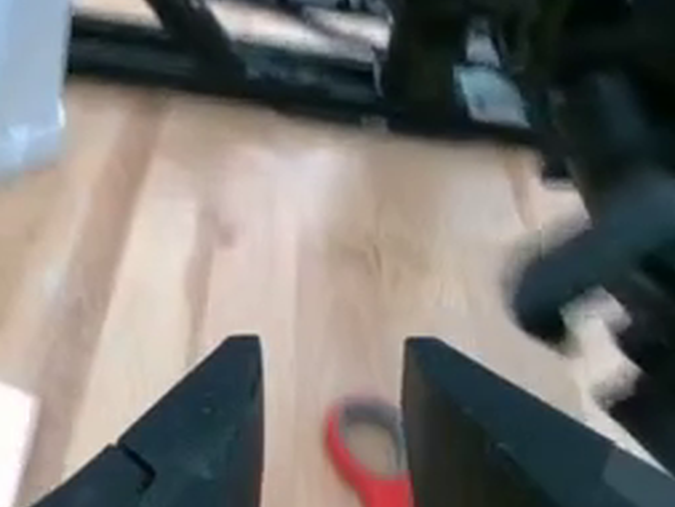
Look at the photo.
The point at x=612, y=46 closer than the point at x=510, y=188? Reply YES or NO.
YES
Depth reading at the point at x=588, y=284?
About 22.1 centimeters
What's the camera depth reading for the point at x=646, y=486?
About 7.0 centimeters
